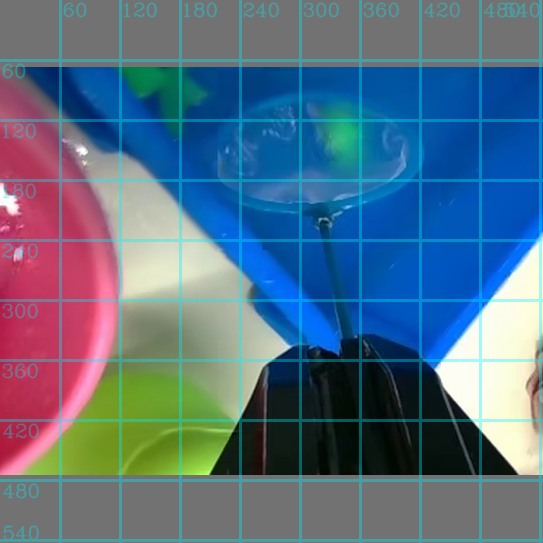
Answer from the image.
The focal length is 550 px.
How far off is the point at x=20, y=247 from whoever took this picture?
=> approx. 16.6 centimetres
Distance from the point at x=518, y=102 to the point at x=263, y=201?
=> approx. 18.3 centimetres
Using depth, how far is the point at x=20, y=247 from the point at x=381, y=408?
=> approx. 13.3 centimetres
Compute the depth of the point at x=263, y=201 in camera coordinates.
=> approx. 16.5 centimetres
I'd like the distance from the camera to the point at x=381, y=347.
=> approx. 8.2 centimetres
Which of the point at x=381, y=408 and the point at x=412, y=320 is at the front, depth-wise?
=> the point at x=381, y=408
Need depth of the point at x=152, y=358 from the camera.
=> approx. 23.1 centimetres
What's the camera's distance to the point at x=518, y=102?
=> approx. 27.8 centimetres
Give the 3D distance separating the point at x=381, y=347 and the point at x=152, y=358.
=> approx. 16.5 centimetres
